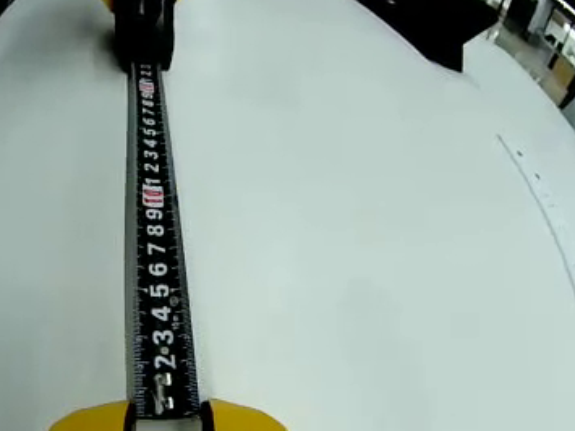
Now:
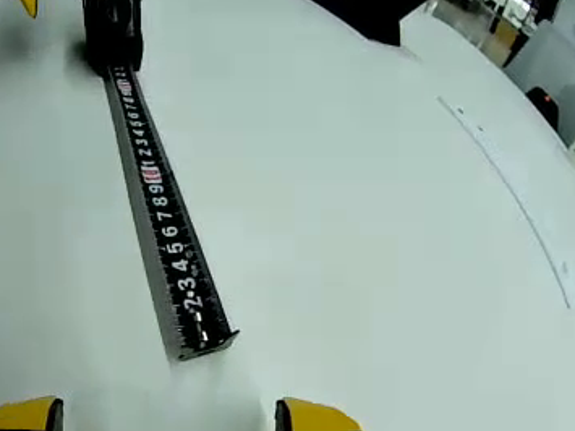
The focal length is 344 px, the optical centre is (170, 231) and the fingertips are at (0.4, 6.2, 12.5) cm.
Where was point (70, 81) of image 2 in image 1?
[95, 76]
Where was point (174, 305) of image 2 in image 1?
[140, 336]
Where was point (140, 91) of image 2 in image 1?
[162, 94]
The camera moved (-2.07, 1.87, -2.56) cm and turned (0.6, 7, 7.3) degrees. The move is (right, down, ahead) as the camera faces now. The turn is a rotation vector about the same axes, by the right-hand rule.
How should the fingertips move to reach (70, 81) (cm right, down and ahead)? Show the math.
Same point in image 1: (95, 76)
Lens distortion: large, but it has little effect on this depth
With the camera's turn undone = (95, 76) rotated by (-0.6, -7, -7.3) degrees = (30, 88)
Parallax in x = 30 − 70 = -40 px
Pixels from centre = 30 − 170 = -140 px
Depth = (focal length × move right − pixels from centre × move ahead) ÷ parallax = (344 × (-2.07) − (-140) × (-2.56)) ÷ (-40) = (-712.08 − 358.4) ÷ (-40) = -1070.48 ÷ (-40) = 26.8 cm
Right of the camera ≈ -8.6 cm
Down from the camera ≈ -13.0 cm
Offset = (right, down, depth) − fingertips = (-8.6, -13.0, 26.8) − (0.4, 6.2, 12.5) = (-9.0, -19.2, 14.3) cm
Between the fingers? no
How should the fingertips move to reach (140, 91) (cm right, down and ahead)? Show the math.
Same point in image 1: (162, 94)
Lens distortion: small
With the camera's turn undone = (162, 94) rotated by (-0.6, -7, -7.3) degrees = (102, 101)
Parallax in x = 102 − 140 = -38 px
Pixels from centre = 102 − 170 = -68 px
Depth = (focal length × move right − pixels from centre × move ahead) ÷ parallax = (344 × (-2.07) − (-68) × (-2.56)) ÷ (-38) = (-712.08 − 174.08) ÷ (-38) = -886.16 ÷ (-38) = 23.3 cm
Right of the camera ≈ -2.2 cm
Down from the camera ≈ -10.1 cm
Offset = (right, down, depth) − fingertips = (-2.2, -10.1, 23.3) − (0.4, 6.2, 12.5) = (-2.6, -16.3, 10.8) cm
Between the fingers? no
